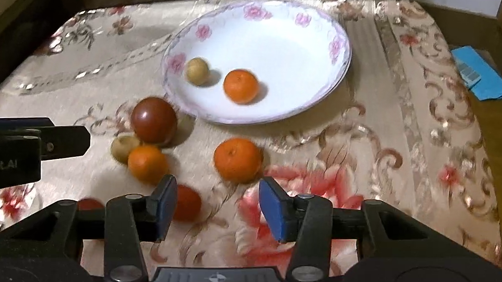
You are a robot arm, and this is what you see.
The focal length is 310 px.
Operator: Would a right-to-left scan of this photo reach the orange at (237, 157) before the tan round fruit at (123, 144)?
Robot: yes
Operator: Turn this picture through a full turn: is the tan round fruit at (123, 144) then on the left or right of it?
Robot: left
